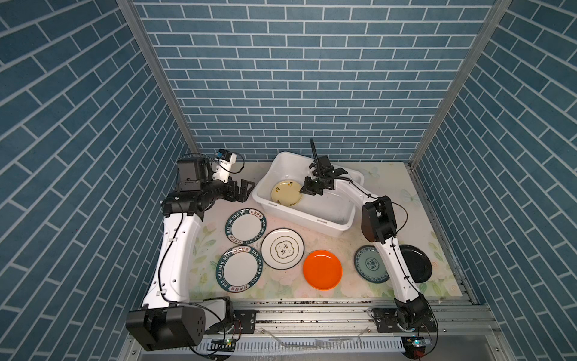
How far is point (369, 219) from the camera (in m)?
0.65
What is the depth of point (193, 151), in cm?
118.0
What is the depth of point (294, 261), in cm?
87.2
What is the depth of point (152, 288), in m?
0.39
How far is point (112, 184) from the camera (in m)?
0.66
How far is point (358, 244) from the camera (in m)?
0.94
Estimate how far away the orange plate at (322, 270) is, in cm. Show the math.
Actual span ≈ 15.3 cm
Endpoints: (303, 270), (342, 270)
Span in pixels = 342 − 303 = 39 px
Focal length ≈ 220 px
Depth = focal length × actual span ÷ span in pixels = 220 × 15.3 ÷ 39 = 86.3 cm
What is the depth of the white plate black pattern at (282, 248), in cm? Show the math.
Actual span ≈ 18.1 cm
Endpoints: (267, 233), (298, 264)
Span in pixels = √((298 − 267)² + (264 − 233)²) = 44 px
Depth = focal length × actual span ÷ span in pixels = 220 × 18.1 ÷ 44 = 90.5 cm
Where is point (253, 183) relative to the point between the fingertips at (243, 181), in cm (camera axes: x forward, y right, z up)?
-3.4, 4.2, -0.7
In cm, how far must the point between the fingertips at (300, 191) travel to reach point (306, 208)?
8.4
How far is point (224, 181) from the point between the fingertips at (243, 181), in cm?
10.5
